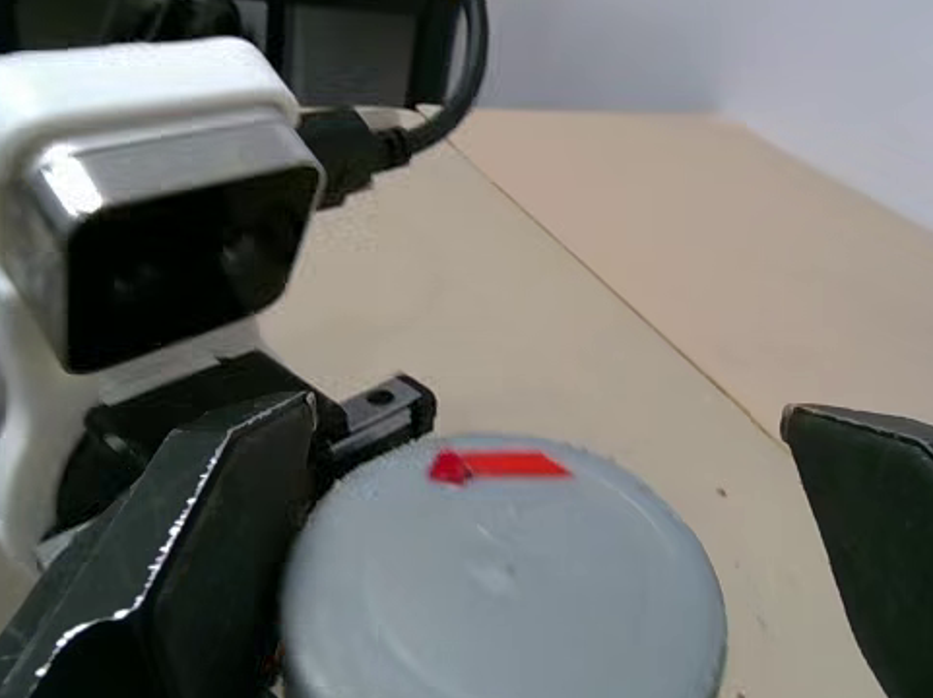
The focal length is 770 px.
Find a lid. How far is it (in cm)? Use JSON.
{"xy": [505, 580], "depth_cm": 7.8}
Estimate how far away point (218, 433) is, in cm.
7.6
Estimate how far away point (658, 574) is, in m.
0.081
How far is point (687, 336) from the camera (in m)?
0.435
